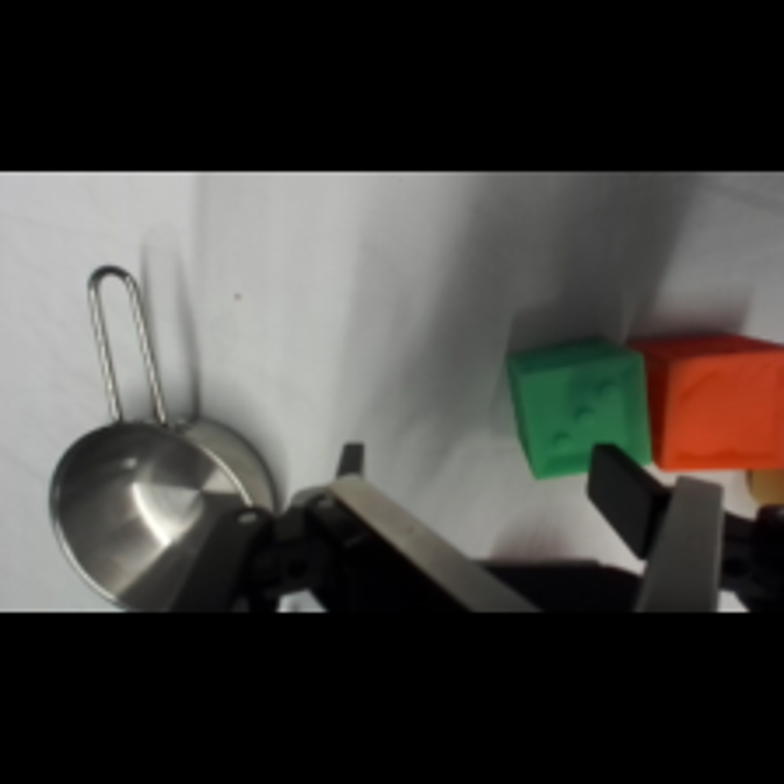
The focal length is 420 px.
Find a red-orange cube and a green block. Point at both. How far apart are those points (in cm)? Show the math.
Red-orange cube: at (715, 404), depth ≈ 17.7 cm
Green block: at (572, 397), depth ≈ 18.9 cm
Difference in the image plane ≈ 5.5 cm
Depth difference = 18.9 - 17.7 = 1.2 cm
Distance = √(difference in the image plane² + depth difference²) = √(5.5² + 1.2²) = 5.6 cm
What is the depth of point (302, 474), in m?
0.275
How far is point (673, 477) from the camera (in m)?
0.245
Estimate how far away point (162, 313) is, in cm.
26.0
